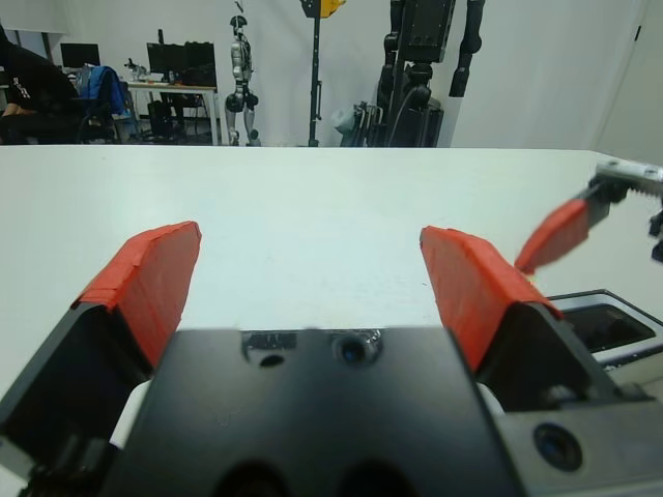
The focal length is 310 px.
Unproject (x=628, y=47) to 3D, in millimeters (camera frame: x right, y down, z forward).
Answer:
(2819, -1917, 2614)

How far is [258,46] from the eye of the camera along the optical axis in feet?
11.967

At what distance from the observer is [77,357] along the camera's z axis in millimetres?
66

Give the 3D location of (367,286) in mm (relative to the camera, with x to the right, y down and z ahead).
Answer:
(38, 18, 220)

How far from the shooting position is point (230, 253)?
0.255m

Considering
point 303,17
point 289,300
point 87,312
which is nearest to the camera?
point 87,312

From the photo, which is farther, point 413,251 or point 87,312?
point 413,251

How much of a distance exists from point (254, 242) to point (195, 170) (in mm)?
280

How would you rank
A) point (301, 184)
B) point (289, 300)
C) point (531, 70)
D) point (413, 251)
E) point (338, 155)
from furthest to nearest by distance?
point (531, 70) → point (338, 155) → point (301, 184) → point (413, 251) → point (289, 300)

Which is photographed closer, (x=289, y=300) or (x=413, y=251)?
(x=289, y=300)

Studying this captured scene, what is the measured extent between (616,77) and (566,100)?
466 millimetres

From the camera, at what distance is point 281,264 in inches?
9.52

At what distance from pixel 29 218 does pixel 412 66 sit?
2526 millimetres

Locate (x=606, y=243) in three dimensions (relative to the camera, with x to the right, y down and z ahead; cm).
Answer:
(28.8, -1.7, 30.2)

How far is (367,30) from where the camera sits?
138.89 inches

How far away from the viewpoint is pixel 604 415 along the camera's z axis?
4.8cm

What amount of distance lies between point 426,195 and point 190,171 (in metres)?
0.348

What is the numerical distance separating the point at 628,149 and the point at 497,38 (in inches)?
60.23

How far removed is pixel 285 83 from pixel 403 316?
425.0 centimetres

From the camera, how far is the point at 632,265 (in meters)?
0.264

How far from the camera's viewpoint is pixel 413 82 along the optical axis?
224.6 centimetres

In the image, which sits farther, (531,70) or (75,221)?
(531,70)

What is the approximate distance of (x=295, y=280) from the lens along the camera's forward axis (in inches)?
8.80
